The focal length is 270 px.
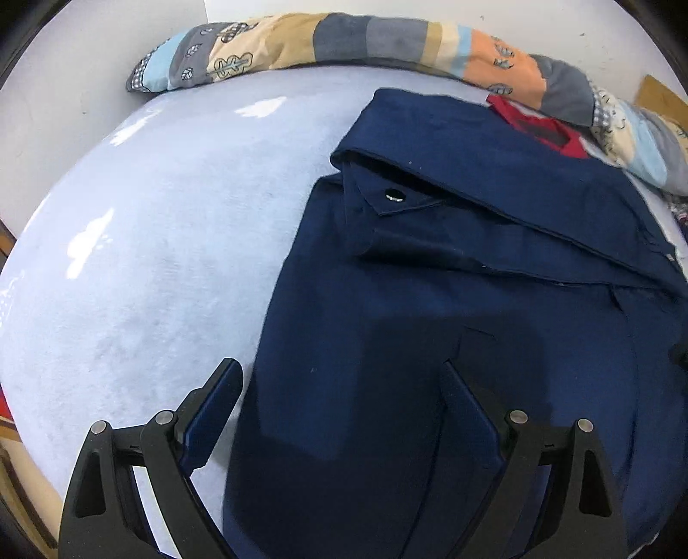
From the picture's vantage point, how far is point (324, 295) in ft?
0.47

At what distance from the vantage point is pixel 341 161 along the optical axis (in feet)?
0.57

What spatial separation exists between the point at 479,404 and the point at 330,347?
76mm

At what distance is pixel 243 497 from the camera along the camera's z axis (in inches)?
3.64

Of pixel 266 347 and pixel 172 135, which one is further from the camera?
pixel 172 135

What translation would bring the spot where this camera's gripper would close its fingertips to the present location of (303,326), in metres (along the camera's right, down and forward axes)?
(-0.019, -0.015, 0.004)

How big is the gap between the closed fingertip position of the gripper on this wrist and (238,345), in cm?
5.7

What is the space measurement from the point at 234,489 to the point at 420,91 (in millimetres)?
511

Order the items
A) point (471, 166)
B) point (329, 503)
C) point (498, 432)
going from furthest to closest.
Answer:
point (471, 166) → point (329, 503) → point (498, 432)

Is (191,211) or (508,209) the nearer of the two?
(508,209)

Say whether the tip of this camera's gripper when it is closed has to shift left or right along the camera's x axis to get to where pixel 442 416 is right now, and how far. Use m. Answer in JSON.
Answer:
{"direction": "right", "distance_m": 0.048}

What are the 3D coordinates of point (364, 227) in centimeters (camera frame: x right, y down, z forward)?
(1.4, -3.5, 15.2)

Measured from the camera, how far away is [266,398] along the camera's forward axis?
0.12m

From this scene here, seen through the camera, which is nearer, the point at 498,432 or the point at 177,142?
the point at 498,432

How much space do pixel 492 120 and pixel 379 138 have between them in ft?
0.70

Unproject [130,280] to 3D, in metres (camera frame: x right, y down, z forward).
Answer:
(-0.170, -0.006, 0.164)

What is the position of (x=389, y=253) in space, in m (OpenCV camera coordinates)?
(0.027, -0.019, 0.143)

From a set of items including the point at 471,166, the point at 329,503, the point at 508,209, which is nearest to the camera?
the point at 329,503

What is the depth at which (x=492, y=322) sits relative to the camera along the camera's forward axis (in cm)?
12.8

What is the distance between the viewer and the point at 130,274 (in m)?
0.17

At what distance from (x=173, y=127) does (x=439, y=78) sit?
50.7 cm

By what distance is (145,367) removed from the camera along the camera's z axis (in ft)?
0.42

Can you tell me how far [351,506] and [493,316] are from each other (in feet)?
0.40

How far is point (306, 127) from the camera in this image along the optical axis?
25.6 cm

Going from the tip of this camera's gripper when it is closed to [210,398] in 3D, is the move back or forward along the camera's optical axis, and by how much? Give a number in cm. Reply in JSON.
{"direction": "back", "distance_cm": 4.9}

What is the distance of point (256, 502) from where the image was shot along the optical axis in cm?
9.1

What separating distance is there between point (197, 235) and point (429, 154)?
18.8cm
